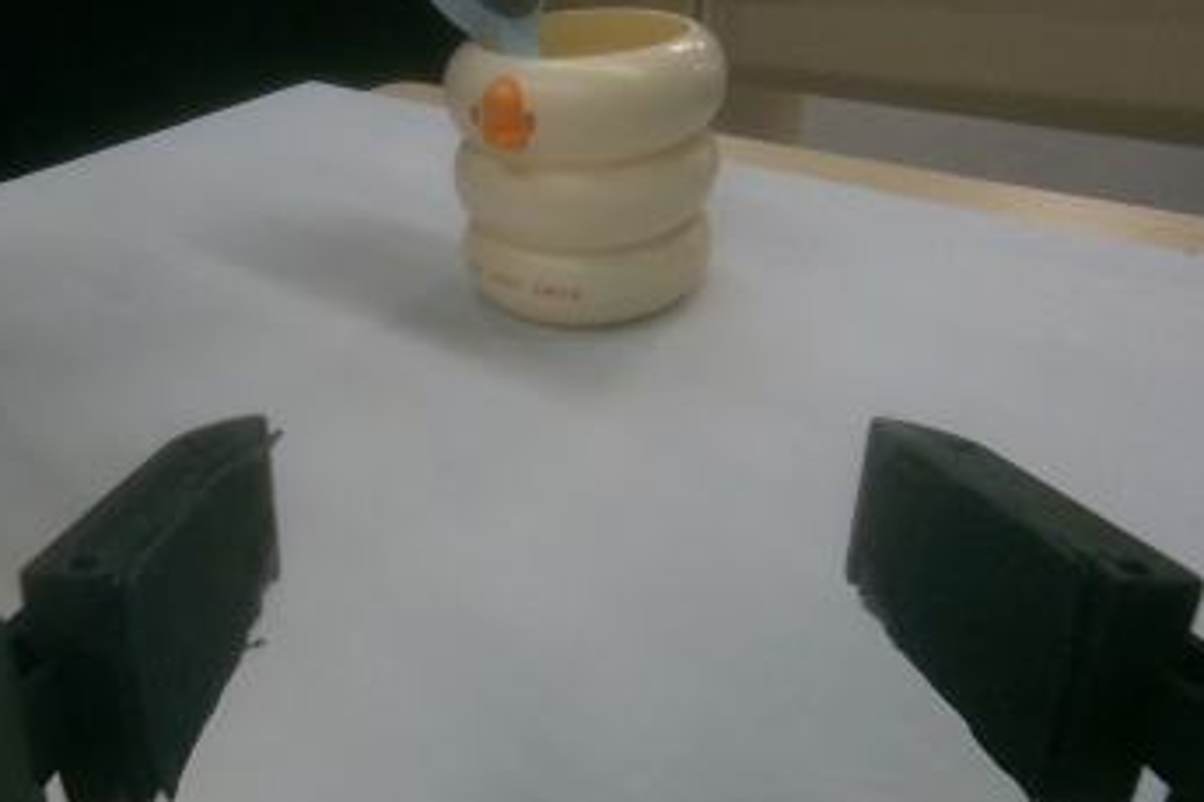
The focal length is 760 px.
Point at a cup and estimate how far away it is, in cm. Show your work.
Position in the image: (586, 159)
Edges: (456, 166), (715, 166)
Span in the image = 715 − 456 = 259 px
Real span ≈ 9.5 cm
Distance = focal length × real span ÷ span in the image = 760 × 9.5 ÷ 259 = 27.9 cm
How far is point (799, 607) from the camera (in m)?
0.192
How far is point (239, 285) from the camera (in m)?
0.348
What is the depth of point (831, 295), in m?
0.307
